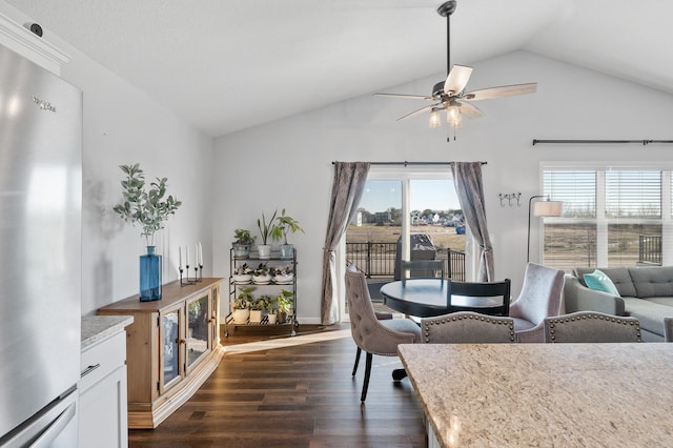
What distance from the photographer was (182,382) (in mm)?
2691

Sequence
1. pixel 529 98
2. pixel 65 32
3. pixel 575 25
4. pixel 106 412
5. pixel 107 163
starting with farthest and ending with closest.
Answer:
pixel 529 98
pixel 575 25
pixel 107 163
pixel 65 32
pixel 106 412

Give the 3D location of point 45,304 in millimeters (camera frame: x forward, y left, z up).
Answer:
(1017, 855, -236)

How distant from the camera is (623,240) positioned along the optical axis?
15.4 feet

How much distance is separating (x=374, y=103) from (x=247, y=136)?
1.77 meters

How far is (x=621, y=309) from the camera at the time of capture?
3418 mm

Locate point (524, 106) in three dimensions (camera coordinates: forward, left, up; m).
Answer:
(4.64, -2.52, 1.57)

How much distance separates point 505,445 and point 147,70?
3.07 metres

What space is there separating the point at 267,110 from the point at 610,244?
4884 millimetres

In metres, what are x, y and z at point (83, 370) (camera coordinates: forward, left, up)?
(1.42, 1.04, -0.60)

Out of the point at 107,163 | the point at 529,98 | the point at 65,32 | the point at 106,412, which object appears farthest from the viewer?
the point at 529,98

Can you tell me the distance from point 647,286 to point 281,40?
189 inches

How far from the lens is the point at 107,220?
247 cm

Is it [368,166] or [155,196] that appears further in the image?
[368,166]

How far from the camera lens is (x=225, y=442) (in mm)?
2188

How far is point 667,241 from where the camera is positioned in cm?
467

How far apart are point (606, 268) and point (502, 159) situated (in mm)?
1829

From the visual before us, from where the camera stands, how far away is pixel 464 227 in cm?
479

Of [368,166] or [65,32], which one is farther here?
[368,166]

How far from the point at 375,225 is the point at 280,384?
8.21 feet

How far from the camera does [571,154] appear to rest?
466 centimetres

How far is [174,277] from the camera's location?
3453 mm

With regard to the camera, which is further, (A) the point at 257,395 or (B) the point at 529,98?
(B) the point at 529,98
